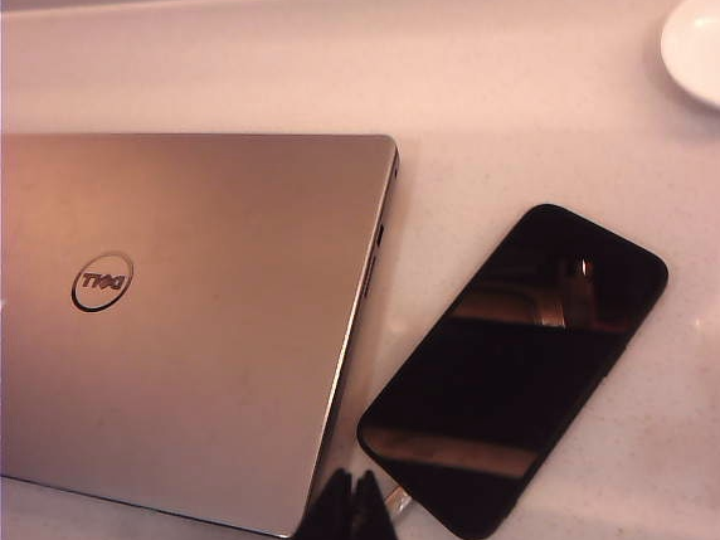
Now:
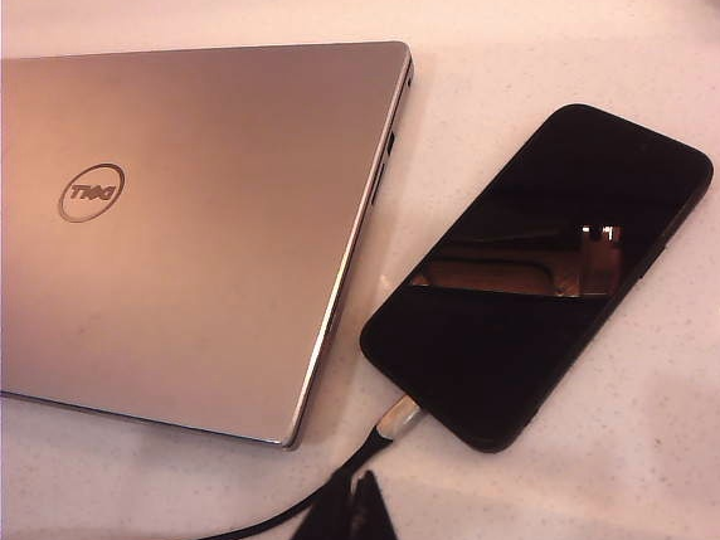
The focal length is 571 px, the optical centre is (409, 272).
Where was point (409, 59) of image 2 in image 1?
[395, 152]
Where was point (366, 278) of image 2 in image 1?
[362, 368]
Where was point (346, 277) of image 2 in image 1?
[343, 371]
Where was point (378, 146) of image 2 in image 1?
[368, 244]
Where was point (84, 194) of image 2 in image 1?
[95, 283]
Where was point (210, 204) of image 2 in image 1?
[215, 297]
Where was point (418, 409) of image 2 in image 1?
[410, 499]
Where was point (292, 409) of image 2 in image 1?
[299, 504]
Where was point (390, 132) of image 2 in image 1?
[379, 226]
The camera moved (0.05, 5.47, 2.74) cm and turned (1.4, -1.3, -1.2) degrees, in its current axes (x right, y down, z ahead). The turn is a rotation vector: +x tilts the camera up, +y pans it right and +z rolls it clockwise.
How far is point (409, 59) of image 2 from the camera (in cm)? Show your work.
Same point in image 1: (395, 152)
Lens distortion: small
Corrected for the turn = (395, 152) rotated by (-1.4, 1.3, 1.2) degrees = (410, 166)
Parallax in y = 166 - 59 = 107 px
Pixels from centre = 166 - 272 = -106 px
Depth = (focal length × move down - pixels from centre × move ahead) / parallax = (571 × 5.47 - (-106) × 2.74) / 107 = (3123.37 - (-290.44)) / 107 = 3413.81 / 107 = 31.9 cm
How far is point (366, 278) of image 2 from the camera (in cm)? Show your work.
Same point in image 1: (362, 368)
Lens distortion: small
Corrected for the turn = (362, 368) rotated by (-1.4, 1.3, 1.2) degrees = (373, 381)
Parallax in y = 381 - 278 = 103 px
Pixels from centre = 381 - 272 = 109 px
Depth = (focal length × move down - pixels from centre × move ahead) / parallax = (571 × 5.47 - 109 × 2.74) / 103 = (3123.37 - 298.66) / 103 = 2824.71 / 103 = 27.4 cm
